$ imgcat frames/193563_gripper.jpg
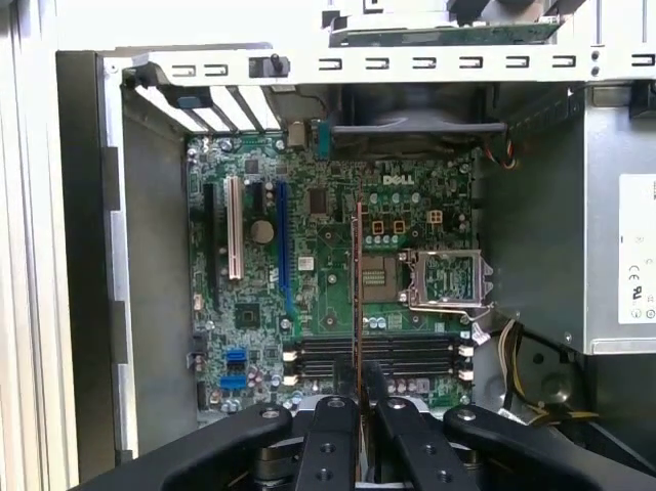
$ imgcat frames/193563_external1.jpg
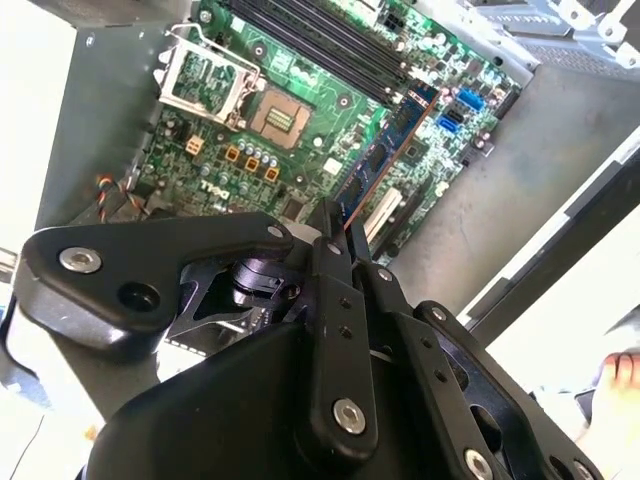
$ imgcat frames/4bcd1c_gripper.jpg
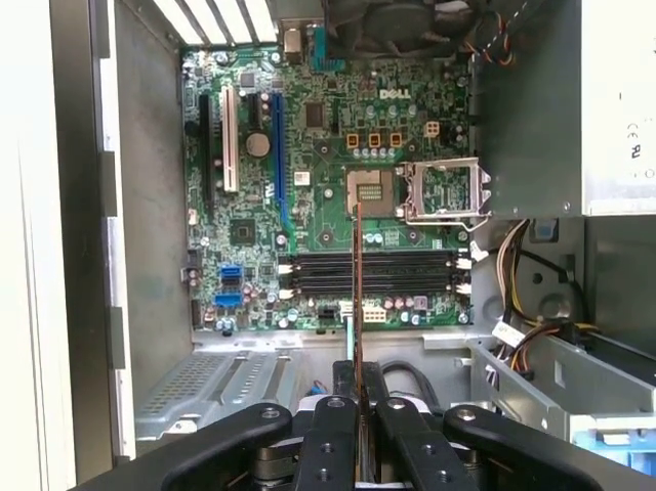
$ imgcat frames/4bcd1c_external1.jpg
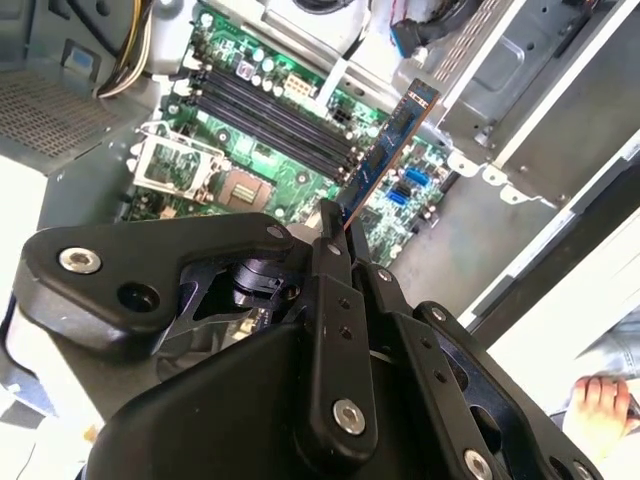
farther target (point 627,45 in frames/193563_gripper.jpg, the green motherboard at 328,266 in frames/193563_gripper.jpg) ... the green motherboard at 328,266 in frames/193563_gripper.jpg
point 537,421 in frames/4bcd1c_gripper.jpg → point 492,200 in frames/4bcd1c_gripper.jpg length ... 16 cm
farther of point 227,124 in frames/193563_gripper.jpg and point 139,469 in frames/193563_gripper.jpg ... point 227,124 in frames/193563_gripper.jpg
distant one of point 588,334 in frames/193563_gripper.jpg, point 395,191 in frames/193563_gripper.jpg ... point 395,191 in frames/193563_gripper.jpg
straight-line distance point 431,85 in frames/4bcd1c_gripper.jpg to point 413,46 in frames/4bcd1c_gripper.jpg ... 6 cm
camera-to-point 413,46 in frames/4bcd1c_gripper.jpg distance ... 28 cm
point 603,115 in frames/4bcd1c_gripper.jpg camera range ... 21 cm
